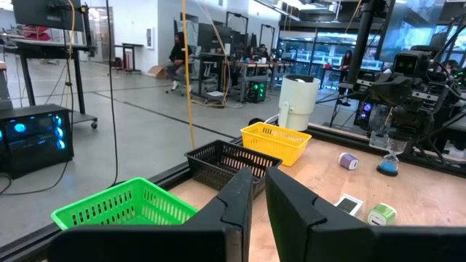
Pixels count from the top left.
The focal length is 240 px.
Where is the green tray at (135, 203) left-right relative to the gripper fingers, and how far, in centimeters? Tell me briefly. Answer: Maybe 15.1 cm left.
For this image, determine the depth of the green tray. Use centimeters. Tell me briefly. Answer: The green tray sits about 32.9 cm away.
